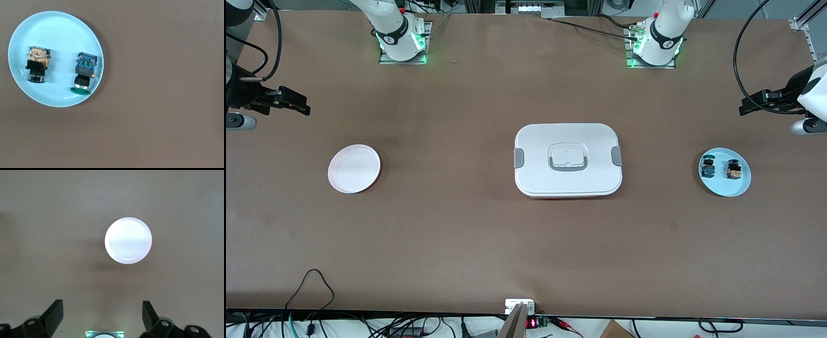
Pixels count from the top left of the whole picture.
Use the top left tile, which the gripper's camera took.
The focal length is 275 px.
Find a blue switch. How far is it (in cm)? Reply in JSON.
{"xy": [85, 72], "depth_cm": 51.7}
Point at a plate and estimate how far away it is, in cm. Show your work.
Position in the image: (55, 30)
Edge pixels: (8, 59), (104, 59)
Size in the image = 104 - 8 = 96 px
Actual size ≈ 18.6 cm
Depth = focal length · actual size / size in the image = 275 · 18.6 / 96 = 53.3 cm
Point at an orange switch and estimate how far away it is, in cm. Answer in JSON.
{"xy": [36, 65], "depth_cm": 51.4}
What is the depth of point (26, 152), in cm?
60.2
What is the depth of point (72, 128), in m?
0.584
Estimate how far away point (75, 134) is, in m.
0.588
